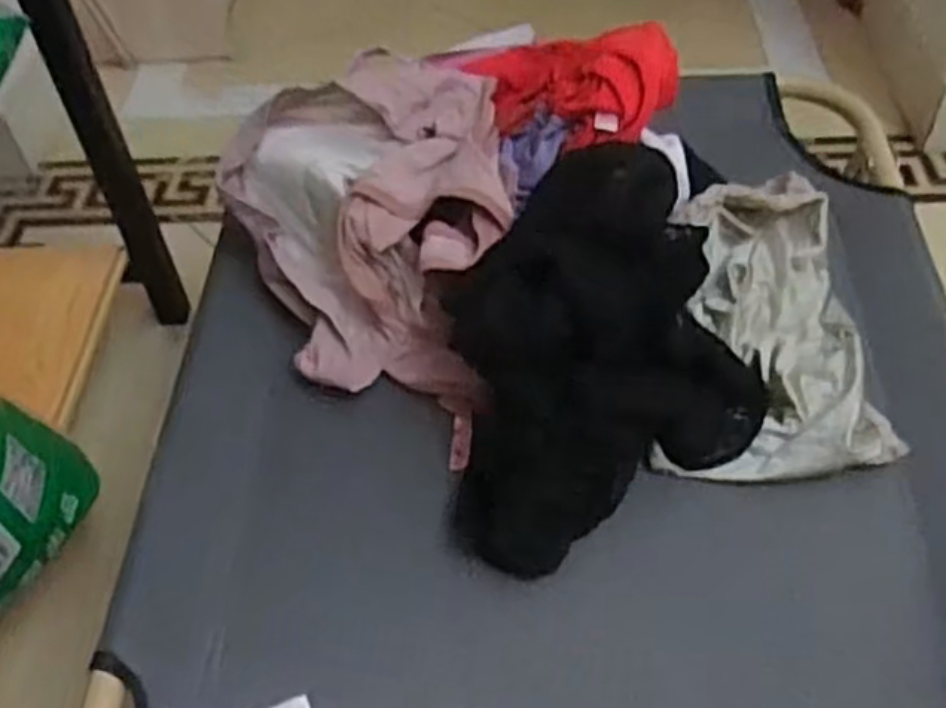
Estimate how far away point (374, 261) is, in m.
0.58
